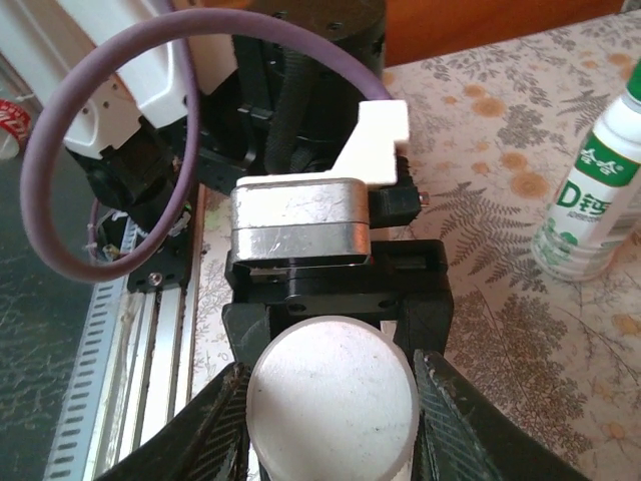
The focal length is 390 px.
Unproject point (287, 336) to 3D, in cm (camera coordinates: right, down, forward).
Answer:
(-0.8, 2.1, 9.1)

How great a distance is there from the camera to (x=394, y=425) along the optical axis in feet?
0.273

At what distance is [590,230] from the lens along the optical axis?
302 mm

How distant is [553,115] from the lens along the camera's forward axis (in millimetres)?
496

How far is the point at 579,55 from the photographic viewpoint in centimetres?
55.9

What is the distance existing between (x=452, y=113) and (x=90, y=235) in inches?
19.91

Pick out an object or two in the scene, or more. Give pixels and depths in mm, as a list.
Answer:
- white cap (332, 400): 85 mm

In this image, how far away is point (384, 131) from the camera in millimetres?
125

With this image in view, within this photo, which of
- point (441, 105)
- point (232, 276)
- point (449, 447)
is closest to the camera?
point (449, 447)

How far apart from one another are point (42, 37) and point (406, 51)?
56.9 centimetres

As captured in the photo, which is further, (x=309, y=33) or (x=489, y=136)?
(x=489, y=136)

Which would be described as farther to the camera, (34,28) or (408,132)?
(34,28)

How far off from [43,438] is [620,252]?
1.885ft

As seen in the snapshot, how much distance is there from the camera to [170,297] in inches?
16.93

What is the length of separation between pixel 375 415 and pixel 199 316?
0.361 m

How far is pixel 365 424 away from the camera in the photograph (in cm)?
8.3

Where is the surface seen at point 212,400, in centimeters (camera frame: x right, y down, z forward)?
(-2.0, 2.9, 7.1)

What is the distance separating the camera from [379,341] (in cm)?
8.9
